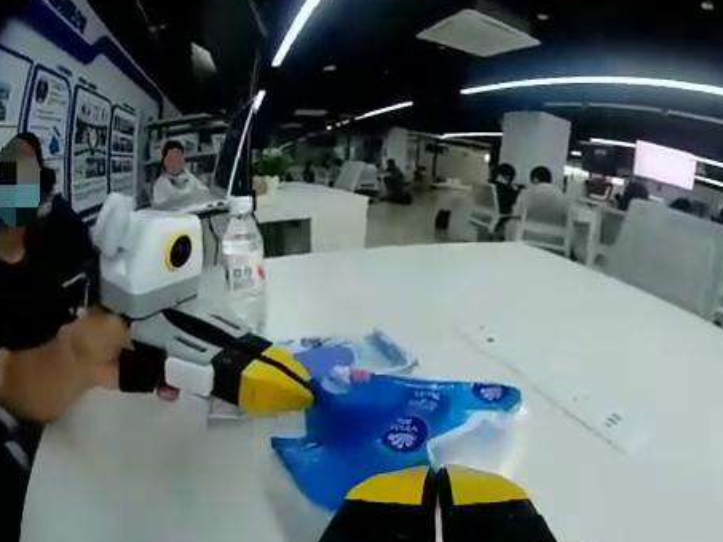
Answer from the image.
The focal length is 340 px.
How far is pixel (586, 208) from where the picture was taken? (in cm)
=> About 269.5 centimetres
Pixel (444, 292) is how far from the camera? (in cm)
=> About 61.4 centimetres
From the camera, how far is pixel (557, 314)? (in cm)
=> About 51.7 centimetres
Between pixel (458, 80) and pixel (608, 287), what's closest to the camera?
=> Pixel (608, 287)
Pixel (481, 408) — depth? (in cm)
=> About 15.3 centimetres
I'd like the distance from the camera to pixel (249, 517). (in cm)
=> About 19.2 centimetres
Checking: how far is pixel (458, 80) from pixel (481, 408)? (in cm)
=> About 552.6 centimetres
